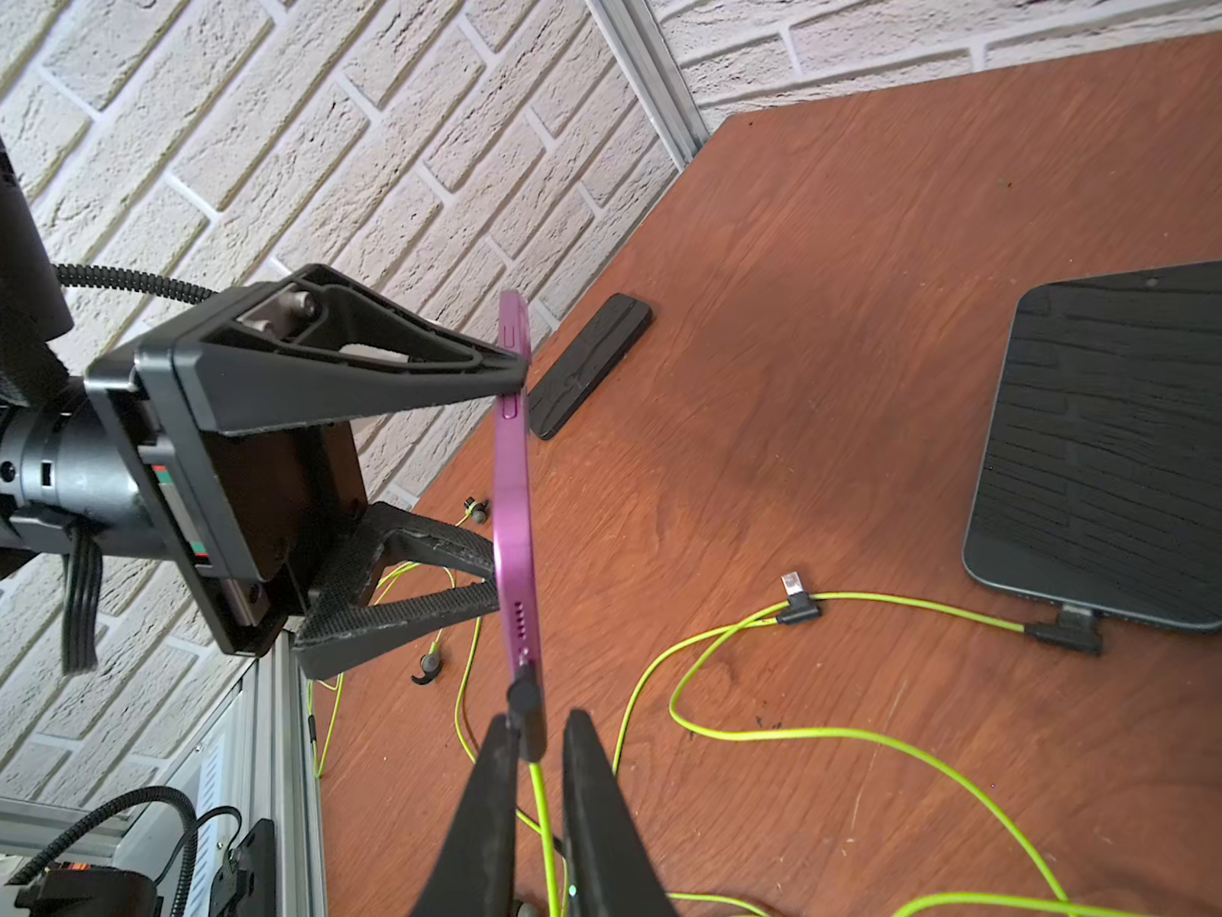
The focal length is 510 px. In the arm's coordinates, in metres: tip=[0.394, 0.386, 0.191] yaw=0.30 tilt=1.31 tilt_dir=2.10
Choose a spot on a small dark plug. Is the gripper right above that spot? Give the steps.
Small dark plug: at (526, 702)
Where the gripper would land: (840, 865)
Gap right in the picture ≈ 0.003 m
Gap up in the picture ≈ 0.004 m
Picture right, in the arm's axes = (cos(yaw), sin(yaw)) = (cos(0.30), sin(0.30)) = (0.955, 0.296)
Picture up, in the arm's axes = (-sin(yaw), cos(yaw)) = (-0.296, 0.955)
Move = gap right × picture right + gap up × picture up = 0.003 × (0.955, 0.296) + 0.004 × (-0.296, 0.955) = (0.002, 0.005) m
Target = tip + move = (0.394, 0.386) + (0.002, 0.005) = (0.396, 0.391) m
Distance to move = √(0.002² + 0.005²) = 0.005 m
Lined up (within 0.02 m)? 0.005 < 0.02, so yes
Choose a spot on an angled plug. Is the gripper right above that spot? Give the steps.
Angled plug: at (1065, 630)
Where the gripper would land: (840, 865)
Gap right in the picture ≈ 0.097 m
Gap up in the picture ≈ 0.055 m
Picture right, in the arm's axes = (cos(yaw), sin(yaw)) = (cos(0.30), sin(0.30)) = (0.955, 0.296)
Picture up, in the arm's axes = (-sin(yaw), cos(yaw)) = (-0.296, 0.955)
Move = gap right × picture right + gap up × picture up = 0.097 × (0.955, 0.296) + 0.055 × (-0.296, 0.955) = (0.076, 0.081) m
Target = tip + move = (0.394, 0.386) + (0.076, 0.081) = (0.470, 0.467) m
Distance to move = √(0.076² + 0.081²) = 0.111 m
Lined up (within 0.02 m)? 0.111 ≥ 0.02, so no
